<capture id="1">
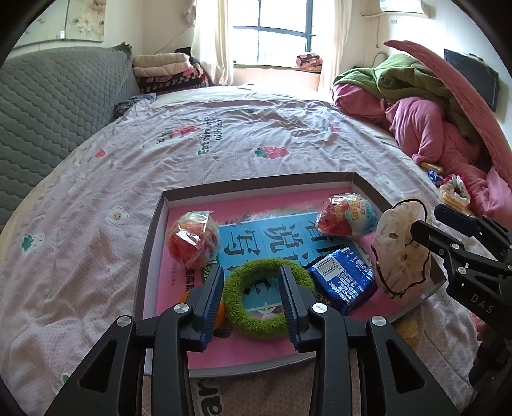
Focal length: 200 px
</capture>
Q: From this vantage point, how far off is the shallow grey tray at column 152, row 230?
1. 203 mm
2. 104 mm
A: 1
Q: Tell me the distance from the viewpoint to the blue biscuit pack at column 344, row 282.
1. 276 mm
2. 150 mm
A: 2
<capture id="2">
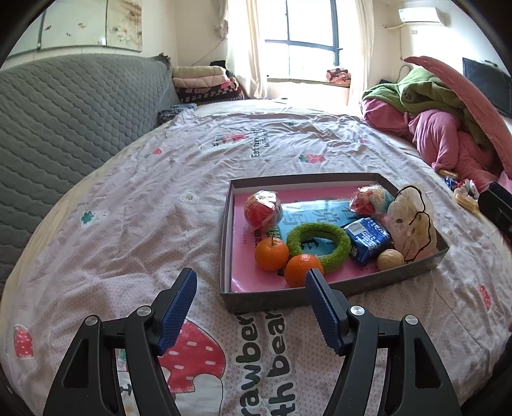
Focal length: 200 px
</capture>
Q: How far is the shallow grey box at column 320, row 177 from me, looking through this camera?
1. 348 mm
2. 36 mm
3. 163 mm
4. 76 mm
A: 1
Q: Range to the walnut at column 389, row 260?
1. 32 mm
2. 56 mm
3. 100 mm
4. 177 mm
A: 4
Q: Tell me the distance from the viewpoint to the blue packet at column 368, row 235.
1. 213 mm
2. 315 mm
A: 1
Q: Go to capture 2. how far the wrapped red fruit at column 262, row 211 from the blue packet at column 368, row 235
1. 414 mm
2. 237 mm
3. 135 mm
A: 3
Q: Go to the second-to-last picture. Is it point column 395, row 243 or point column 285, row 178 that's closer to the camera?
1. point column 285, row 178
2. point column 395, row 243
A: 2
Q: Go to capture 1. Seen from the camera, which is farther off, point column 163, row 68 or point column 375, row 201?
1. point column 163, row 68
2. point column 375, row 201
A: 1
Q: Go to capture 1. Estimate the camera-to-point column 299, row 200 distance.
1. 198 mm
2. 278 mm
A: 2
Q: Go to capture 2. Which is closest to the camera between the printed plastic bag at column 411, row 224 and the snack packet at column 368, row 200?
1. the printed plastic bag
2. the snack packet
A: 1
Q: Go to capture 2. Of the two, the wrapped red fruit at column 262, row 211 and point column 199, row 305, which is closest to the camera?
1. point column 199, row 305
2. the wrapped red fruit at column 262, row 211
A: 1
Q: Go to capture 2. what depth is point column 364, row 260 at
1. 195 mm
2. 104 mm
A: 1
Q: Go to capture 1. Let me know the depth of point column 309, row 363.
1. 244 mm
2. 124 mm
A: 2
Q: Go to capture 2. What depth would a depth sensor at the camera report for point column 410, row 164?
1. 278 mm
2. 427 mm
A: 2
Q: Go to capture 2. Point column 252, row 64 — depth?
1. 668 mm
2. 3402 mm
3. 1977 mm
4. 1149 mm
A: 3
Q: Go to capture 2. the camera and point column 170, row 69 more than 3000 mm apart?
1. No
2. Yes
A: 1
